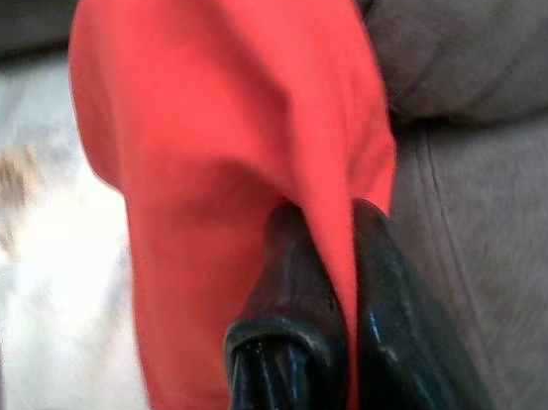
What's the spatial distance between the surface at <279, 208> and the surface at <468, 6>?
around 0.117 meters
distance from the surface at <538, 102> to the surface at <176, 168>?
around 0.162 meters
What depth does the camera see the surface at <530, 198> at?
around 0.168 meters
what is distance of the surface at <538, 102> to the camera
around 0.174 meters
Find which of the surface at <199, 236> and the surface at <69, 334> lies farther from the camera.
the surface at <69, 334>
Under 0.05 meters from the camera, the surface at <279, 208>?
no
